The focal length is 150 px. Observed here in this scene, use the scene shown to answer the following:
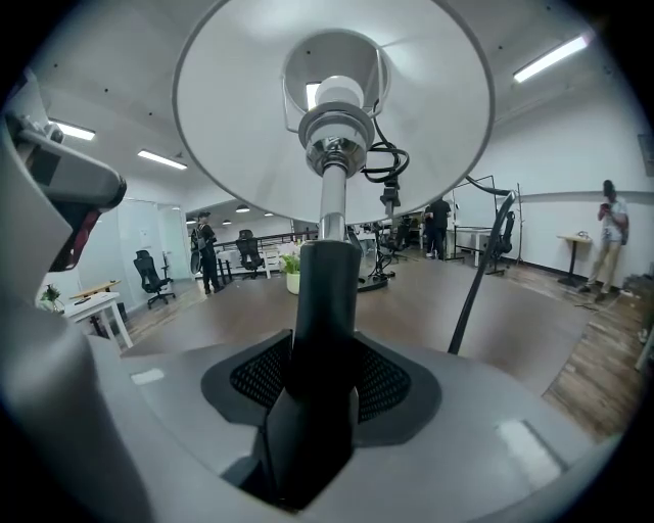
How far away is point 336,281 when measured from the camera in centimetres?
8.8

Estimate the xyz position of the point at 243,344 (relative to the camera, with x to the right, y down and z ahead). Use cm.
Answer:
(-4.5, 4.8, 7.3)

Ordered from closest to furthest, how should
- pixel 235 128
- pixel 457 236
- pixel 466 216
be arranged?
pixel 235 128, pixel 466 216, pixel 457 236

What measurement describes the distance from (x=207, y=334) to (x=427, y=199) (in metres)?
0.52

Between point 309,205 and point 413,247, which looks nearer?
point 309,205

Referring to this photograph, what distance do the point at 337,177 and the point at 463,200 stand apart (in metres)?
3.74

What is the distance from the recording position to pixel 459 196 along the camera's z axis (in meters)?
2.48

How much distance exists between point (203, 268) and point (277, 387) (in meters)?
3.77

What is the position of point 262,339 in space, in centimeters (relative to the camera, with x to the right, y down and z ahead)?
(-3.9, 5.0, 8.4)

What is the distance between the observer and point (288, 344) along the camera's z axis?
96 mm

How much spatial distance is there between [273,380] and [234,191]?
172 mm

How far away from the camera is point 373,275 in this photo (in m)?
0.59

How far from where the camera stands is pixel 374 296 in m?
0.46

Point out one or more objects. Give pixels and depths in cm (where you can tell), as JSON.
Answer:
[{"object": "black stem", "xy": [322, 306], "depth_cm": 8.7}, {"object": "bulb socket", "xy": [335, 116], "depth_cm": 10.2}, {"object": "shade", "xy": [410, 132]}]

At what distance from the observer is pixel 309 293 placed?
90 mm

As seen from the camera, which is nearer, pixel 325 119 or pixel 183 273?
pixel 325 119

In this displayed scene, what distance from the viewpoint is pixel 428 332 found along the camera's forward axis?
0.26 m

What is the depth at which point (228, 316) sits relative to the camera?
0.42 m
